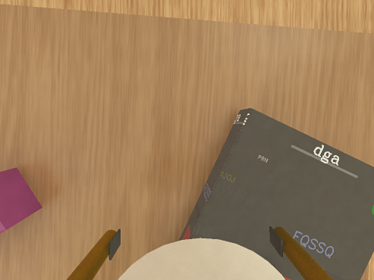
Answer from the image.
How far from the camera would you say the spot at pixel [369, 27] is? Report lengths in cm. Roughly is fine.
Estimated at 19 cm.
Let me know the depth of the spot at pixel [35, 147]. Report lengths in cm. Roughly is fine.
Approximately 19 cm.
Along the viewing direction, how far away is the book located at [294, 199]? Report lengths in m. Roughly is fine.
0.17 m, roughly.
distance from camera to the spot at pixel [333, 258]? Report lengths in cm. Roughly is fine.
The depth is 18 cm.
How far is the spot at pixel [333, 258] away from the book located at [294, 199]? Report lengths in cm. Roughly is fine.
My estimate is 6 cm.
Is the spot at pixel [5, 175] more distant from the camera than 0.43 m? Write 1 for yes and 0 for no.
0
